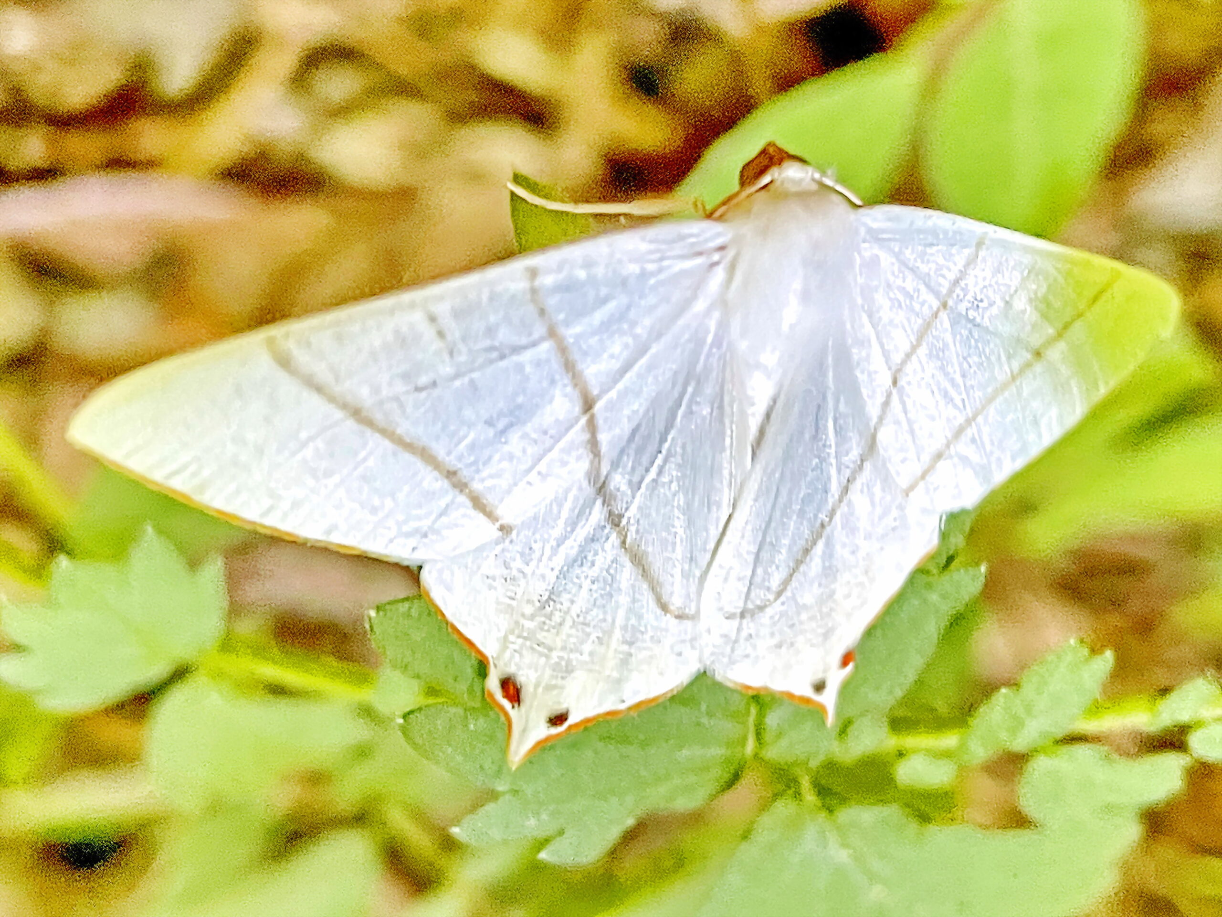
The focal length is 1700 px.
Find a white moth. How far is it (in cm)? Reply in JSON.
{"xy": [659, 435], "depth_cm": 7.6}
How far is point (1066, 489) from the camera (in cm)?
9.6
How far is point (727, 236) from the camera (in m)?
0.074
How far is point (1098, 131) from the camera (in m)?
0.092
